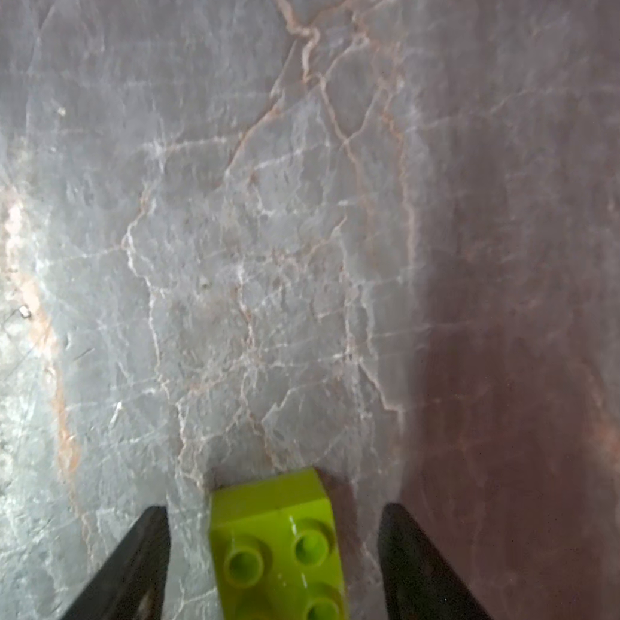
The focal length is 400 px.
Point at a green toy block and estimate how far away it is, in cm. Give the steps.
Pixel: (272, 517)
Opposite edges: (215, 574), (337, 550)
Span in the image = sqrt((337 - 215)**2 + (574 - 550)**2) = 124 px
Physical span ~ 3.1 cm
Depth = focal length * physical span / span in the image = 400 * 3.1 / 124 = 10.0 cm
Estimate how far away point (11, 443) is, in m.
0.112
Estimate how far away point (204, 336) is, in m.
0.116
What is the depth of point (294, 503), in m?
0.103
